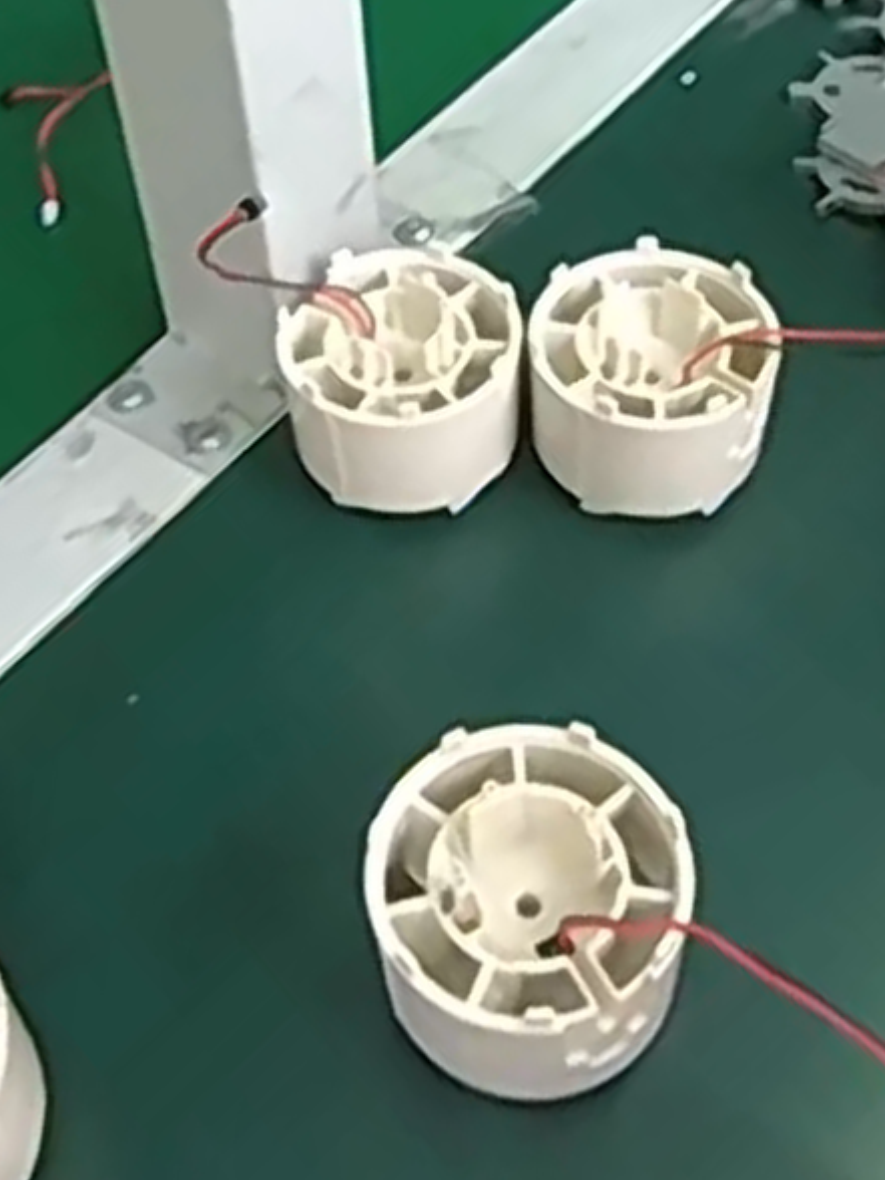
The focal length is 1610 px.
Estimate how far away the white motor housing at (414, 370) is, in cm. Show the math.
Edge pixels: (398, 245), (398, 515)
Physical size ≈ 6.0 cm
Size in pixels = 515 − 245 = 270 px
Distance from the camera = focal length × physical size ÷ size in pixels = 1610 × 6.0 ÷ 270 = 35.8 cm
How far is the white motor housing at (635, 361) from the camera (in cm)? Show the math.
Edge pixels: (649, 236), (649, 519)
Physical size ≈ 6.2 cm
Size in pixels = 519 − 236 = 283 px
Distance from the camera = focal length × physical size ÷ size in pixels = 1610 × 6.2 ÷ 283 = 35.3 cm
